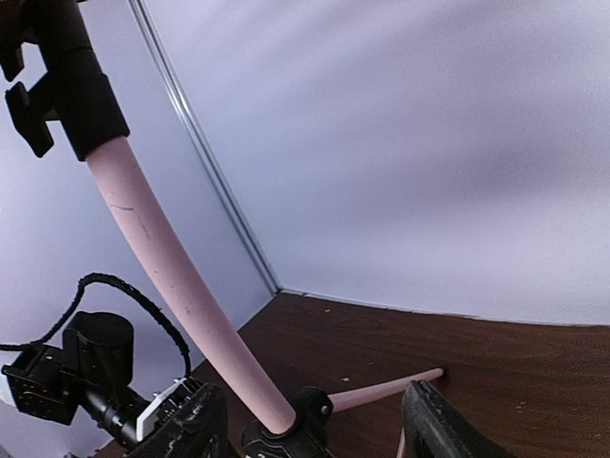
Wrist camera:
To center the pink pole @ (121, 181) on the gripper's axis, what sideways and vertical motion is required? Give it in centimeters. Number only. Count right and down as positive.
(-7.2, -6.0)
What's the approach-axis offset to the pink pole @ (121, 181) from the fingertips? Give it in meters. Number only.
0.042
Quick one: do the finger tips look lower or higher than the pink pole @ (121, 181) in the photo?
lower
